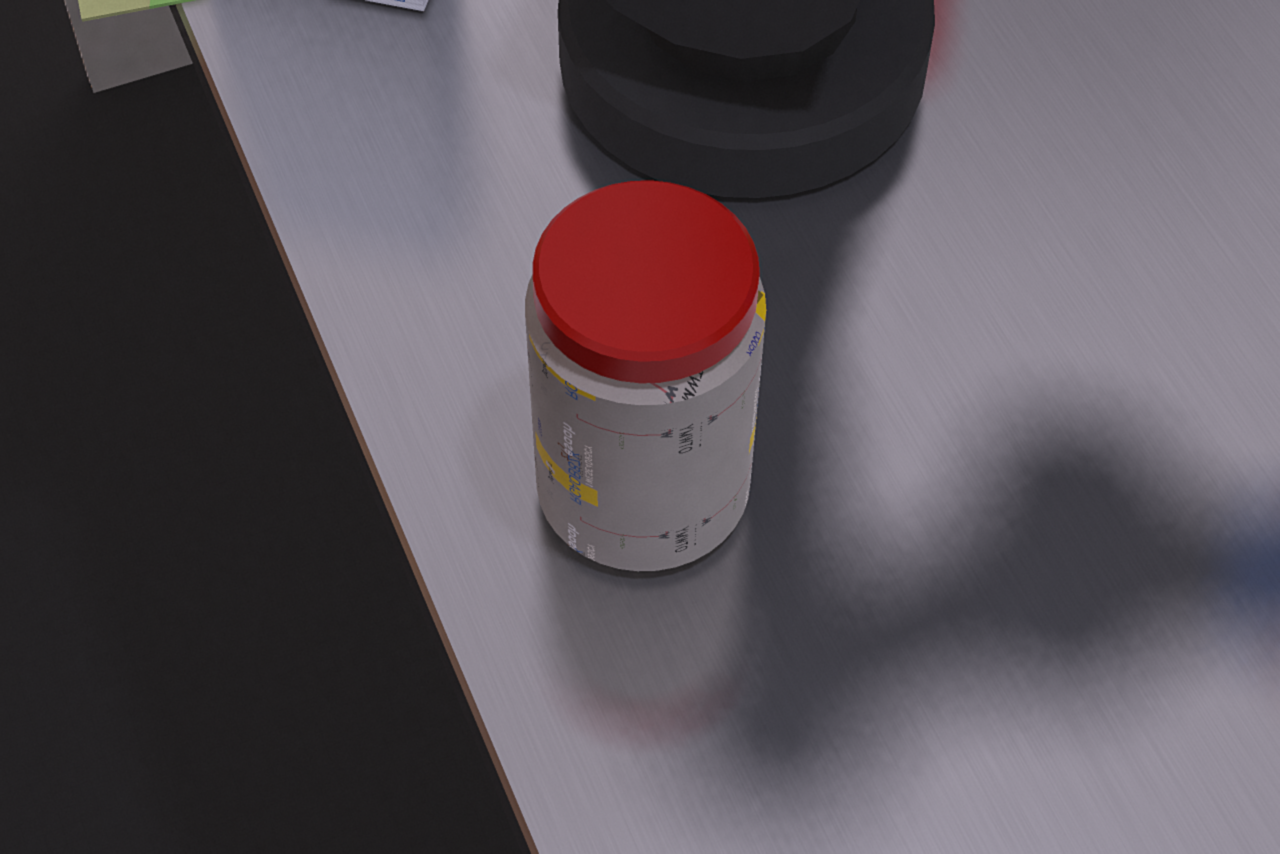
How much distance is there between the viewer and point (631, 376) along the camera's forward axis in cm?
61.4

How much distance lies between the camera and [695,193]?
2.093 feet

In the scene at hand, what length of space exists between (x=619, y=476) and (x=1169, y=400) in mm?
215

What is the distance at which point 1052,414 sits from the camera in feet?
2.442

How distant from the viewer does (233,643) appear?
4.931 feet

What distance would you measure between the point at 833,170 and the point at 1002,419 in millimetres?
117

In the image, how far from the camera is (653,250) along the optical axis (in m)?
0.626

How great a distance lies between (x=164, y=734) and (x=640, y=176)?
0.799m

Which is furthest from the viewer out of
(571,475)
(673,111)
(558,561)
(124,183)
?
(124,183)

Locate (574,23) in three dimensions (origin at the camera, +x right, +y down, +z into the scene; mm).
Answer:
(-24, -151, 797)

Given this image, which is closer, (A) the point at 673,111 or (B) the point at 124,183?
(A) the point at 673,111

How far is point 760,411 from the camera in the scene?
74.4 cm

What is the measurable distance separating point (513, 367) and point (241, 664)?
0.798 meters

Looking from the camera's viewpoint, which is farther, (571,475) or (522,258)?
(522,258)

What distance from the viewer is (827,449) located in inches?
28.97

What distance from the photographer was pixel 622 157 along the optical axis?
0.799 meters

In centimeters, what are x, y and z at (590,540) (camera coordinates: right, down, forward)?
(-1.6, 3.7, 69.4)

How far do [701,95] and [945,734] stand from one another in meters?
0.252

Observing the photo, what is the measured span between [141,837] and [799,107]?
851 mm

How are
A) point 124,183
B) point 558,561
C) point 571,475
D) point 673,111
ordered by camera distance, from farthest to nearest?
point 124,183 > point 673,111 > point 558,561 > point 571,475

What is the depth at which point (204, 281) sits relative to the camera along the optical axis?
1.677 metres

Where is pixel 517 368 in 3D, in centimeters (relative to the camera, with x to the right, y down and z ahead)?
(-4.3, -2.1, 75.4)
